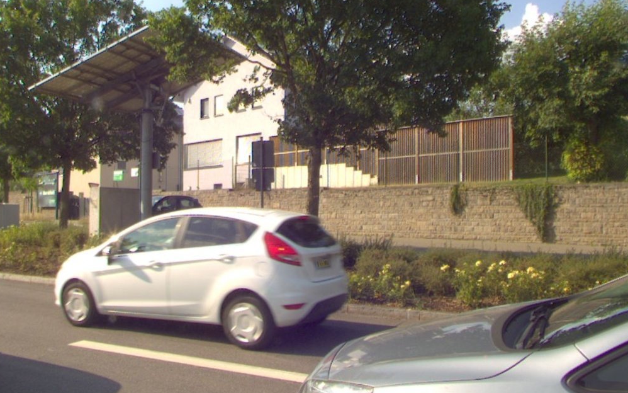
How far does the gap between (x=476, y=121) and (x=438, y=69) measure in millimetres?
17515

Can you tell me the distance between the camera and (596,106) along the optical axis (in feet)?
71.8

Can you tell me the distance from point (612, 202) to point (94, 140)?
1643 centimetres

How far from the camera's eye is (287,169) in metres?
33.8

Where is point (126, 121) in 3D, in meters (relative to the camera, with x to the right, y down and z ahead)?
(-5.97, -2.29, 19.11)

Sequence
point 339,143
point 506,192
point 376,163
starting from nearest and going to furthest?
1. point 339,143
2. point 506,192
3. point 376,163

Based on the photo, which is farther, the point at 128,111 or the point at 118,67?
the point at 128,111

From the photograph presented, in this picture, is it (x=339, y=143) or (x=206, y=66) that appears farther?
(x=339, y=143)

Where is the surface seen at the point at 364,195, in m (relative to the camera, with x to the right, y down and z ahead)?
(2.09, -0.04, 27.23)

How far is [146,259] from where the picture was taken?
7.03 m

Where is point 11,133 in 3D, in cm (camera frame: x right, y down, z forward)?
(-820, -164, 1591)

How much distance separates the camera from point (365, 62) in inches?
393

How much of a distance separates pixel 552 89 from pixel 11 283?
1694cm

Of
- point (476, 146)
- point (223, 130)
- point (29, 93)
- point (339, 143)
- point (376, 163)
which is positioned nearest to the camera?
point (339, 143)

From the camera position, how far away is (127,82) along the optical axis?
48.1 ft

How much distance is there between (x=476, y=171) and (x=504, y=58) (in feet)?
51.6

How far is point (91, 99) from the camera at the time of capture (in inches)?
586

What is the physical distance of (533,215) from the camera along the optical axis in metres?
22.3

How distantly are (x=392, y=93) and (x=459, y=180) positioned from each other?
16.0 metres

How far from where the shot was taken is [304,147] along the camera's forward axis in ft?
35.7

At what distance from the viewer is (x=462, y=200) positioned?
24.2m

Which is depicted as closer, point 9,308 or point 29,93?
point 9,308

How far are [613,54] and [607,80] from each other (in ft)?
4.32
